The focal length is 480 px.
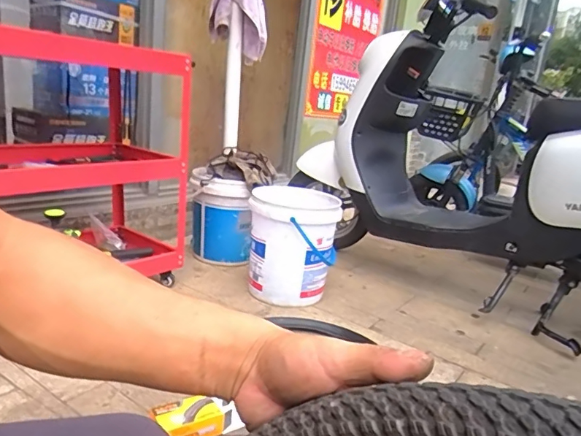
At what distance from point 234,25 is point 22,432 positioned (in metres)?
1.381

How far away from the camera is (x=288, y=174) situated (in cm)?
237.7

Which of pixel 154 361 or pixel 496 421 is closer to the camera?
pixel 496 421

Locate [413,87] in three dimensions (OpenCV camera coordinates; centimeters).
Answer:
(41.6, -43.7, 165.1)

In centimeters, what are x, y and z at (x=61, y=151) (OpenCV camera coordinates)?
(-67.3, -19.3, 144.4)

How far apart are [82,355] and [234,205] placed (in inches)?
52.46

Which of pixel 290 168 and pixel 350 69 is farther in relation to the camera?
pixel 350 69

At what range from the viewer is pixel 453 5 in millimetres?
1461

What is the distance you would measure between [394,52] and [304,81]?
2.858 ft

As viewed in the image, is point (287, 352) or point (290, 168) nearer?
point (287, 352)

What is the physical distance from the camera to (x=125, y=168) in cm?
143.1

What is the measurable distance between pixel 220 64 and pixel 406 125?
784 mm

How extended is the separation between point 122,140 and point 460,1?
42.98 inches

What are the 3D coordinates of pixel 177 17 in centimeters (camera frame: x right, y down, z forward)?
(-42.6, -74.9, 186.8)

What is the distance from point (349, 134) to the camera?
164.8 centimetres

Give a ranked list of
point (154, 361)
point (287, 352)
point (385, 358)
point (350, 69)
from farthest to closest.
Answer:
1. point (350, 69)
2. point (154, 361)
3. point (287, 352)
4. point (385, 358)

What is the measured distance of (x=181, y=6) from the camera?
185.2cm

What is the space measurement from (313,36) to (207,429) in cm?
195.5

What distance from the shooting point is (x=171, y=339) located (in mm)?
306

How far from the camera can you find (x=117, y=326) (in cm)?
30.6

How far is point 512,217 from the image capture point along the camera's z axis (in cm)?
142.6

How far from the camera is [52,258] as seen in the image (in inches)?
12.48

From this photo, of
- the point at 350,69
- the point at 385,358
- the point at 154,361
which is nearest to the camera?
the point at 385,358
